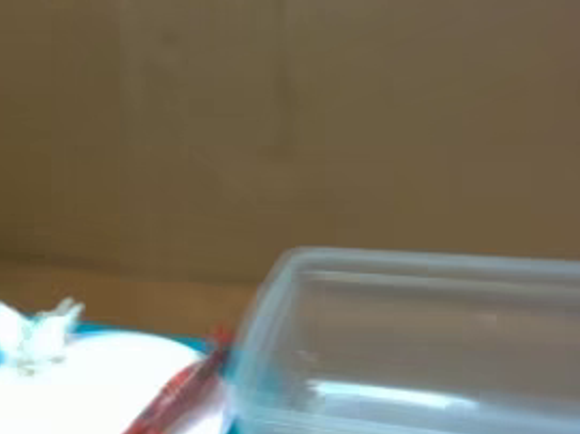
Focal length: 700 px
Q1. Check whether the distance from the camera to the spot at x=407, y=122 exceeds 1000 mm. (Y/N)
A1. N

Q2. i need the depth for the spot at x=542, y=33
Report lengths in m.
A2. 0.550 m

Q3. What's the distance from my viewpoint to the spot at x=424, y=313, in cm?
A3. 46.0 cm

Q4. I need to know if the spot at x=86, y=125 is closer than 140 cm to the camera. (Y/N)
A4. Y

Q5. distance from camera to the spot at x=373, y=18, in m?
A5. 0.570 m

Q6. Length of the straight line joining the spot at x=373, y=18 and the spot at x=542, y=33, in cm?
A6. 12.3 cm

